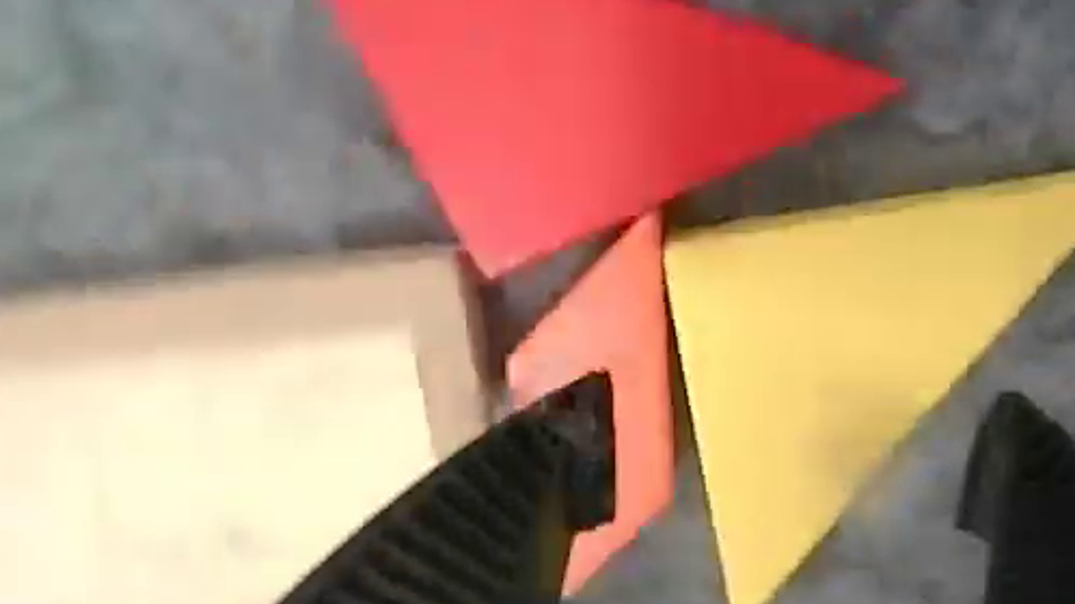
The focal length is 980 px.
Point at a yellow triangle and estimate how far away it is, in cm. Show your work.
Location: (847, 318)
Edge pixels: (729, 225), (936, 404)
Size in pixels = √((936 − 729)² + (404 − 225)²) = 274 px
True size ≈ 4.2 cm
Distance = focal length × true size ÷ size in pixels = 980 × 4.2 ÷ 274 = 15.0 cm
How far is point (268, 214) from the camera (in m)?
0.159
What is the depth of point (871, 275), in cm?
14.6
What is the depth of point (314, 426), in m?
0.164
